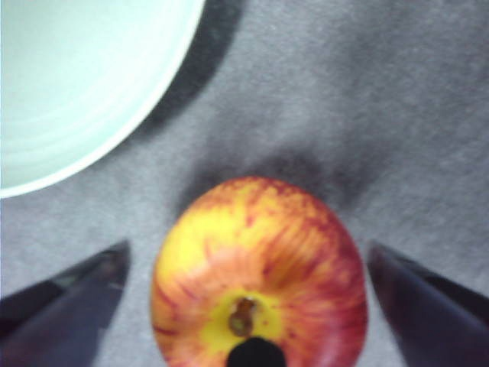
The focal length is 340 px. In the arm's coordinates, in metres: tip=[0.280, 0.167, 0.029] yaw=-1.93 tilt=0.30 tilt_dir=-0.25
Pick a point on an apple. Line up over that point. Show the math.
Apple: at (256, 267)
Spot straight below the gripper: (250, 248)
Offset right in the picture ≈ 0.003 m
Offset up in the picture ≈ 0.006 m, ignoring height (the point only appears below the landing spot because of the viewpoint)
Picture right, in the arm's axes = (cos(yaw), sin(yaw)) = (cos(-1.93), sin(-1.93)) = (-0.352, -0.936)
Picture up, in the arm's axes = (-sin(yaw), cos(yaw)) = (0.936, -0.352)
Move = offset right · picture right + offset up · picture up = 0.003 · (-0.352, -0.936) + 0.006 · (0.936, -0.352) = (0.005, -0.005) m
Goal = tip + move = (0.280, 0.167) + (0.005, -0.005) = (0.285, 0.162) m
Length of the move = √(0.005² + (-0.005)²) = 0.007 m
Lined up before moving (within 0.02 m)? 0.007 < 0.02, so yes
